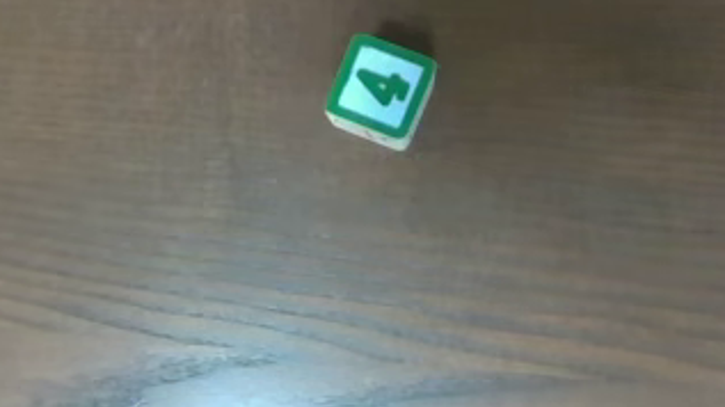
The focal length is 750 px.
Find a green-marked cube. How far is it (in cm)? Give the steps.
Pixel: (385, 76)
Edges: (363, 135), (399, 46)
Apparent size = sqrt((399 - 363)^2 + (135 - 46)^2) = 96 px
Physical size ≈ 3.2 cm
Depth = focal length * physical size / apparent size = 750 * 3.2 / 96 = 25.0 cm
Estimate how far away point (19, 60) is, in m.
0.304
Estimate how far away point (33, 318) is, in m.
0.298
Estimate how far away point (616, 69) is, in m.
0.266
